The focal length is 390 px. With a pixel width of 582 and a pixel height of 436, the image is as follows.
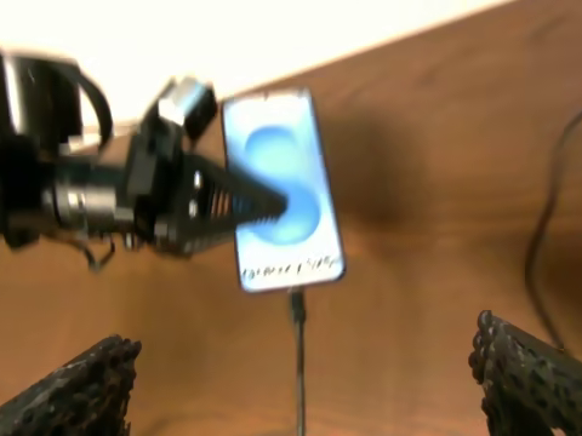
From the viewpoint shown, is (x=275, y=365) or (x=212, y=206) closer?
(x=212, y=206)

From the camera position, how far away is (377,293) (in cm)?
40.7

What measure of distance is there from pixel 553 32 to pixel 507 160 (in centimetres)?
19.5

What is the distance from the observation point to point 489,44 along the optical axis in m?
0.510

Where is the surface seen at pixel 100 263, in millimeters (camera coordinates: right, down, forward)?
(-323, 77, 662)

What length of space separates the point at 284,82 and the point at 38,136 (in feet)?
1.552

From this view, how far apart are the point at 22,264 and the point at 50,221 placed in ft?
2.168

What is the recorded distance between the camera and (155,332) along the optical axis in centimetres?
52.4

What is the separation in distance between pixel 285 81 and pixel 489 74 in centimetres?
31.9

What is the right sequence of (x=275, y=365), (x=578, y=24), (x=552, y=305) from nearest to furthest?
(x=552, y=305)
(x=275, y=365)
(x=578, y=24)

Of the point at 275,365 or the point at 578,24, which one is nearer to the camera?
the point at 275,365

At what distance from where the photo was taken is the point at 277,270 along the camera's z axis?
275 millimetres

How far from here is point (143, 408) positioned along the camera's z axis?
47.1cm

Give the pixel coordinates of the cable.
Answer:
(547, 207)

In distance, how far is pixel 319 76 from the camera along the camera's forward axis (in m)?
0.642

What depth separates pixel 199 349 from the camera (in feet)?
1.566

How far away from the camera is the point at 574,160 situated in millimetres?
383

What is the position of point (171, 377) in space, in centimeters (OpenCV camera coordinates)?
(-14.5, 19.4, 47.5)
